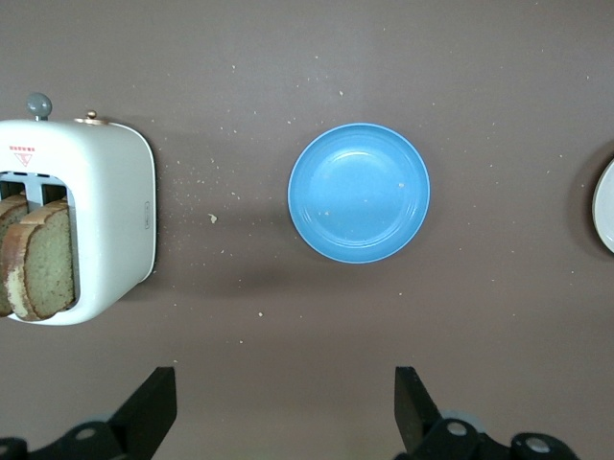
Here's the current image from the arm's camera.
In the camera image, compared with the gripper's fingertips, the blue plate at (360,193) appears higher.
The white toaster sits 0.33m from the gripper's fingertips.
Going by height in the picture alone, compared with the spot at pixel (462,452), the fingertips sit higher.
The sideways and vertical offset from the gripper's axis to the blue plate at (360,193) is 0.08m to the right and 0.09m up.
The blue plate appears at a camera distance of 0.54m.
